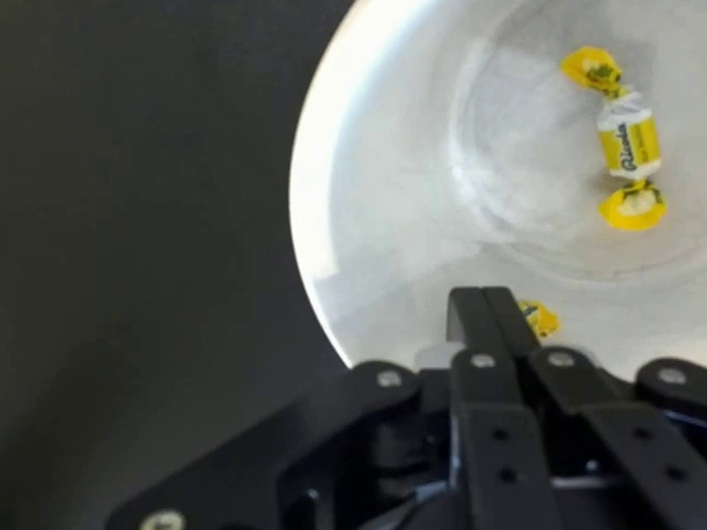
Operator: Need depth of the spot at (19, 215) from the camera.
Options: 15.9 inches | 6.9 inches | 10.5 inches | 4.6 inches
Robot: 10.5 inches
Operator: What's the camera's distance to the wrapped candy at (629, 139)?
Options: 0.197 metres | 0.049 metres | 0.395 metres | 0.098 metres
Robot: 0.197 metres
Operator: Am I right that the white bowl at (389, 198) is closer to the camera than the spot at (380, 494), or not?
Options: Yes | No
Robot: No
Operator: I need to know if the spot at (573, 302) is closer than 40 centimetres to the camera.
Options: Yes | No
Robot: Yes
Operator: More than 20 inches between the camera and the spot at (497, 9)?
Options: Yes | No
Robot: No
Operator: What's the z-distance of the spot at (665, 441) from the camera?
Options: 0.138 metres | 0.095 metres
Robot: 0.095 metres
